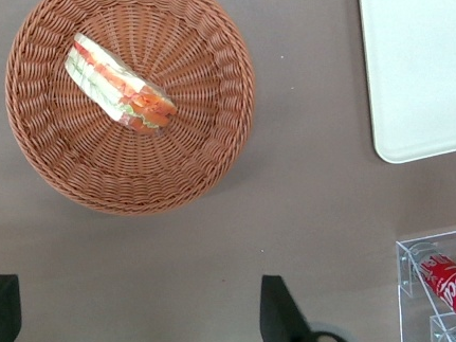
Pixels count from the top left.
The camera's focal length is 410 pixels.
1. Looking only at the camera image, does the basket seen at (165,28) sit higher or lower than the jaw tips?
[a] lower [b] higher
[b] higher
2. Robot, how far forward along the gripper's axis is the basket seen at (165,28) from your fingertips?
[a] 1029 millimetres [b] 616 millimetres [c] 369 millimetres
[c] 369 millimetres
